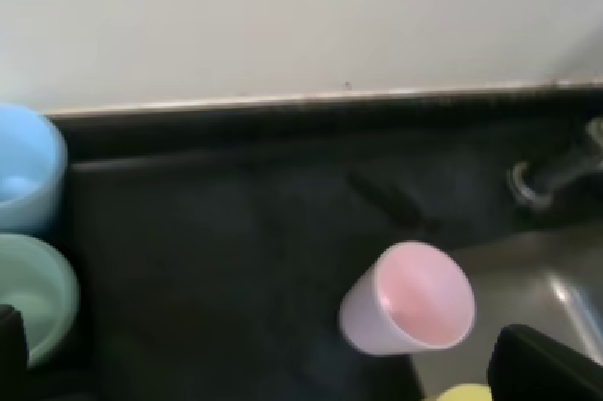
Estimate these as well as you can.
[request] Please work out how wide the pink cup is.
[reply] 9.3 cm.
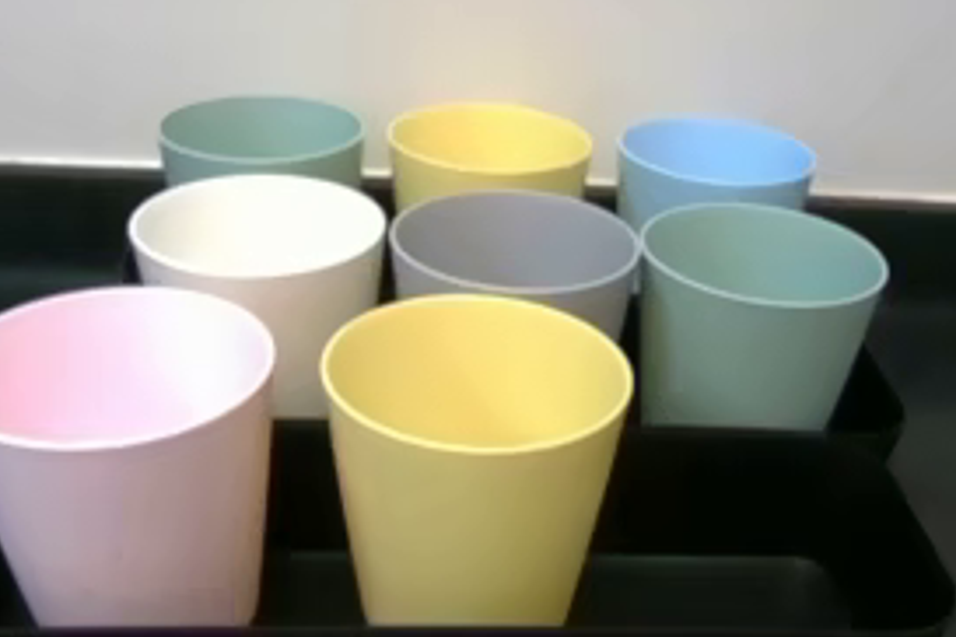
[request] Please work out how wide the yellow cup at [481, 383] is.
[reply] 6.3 cm.
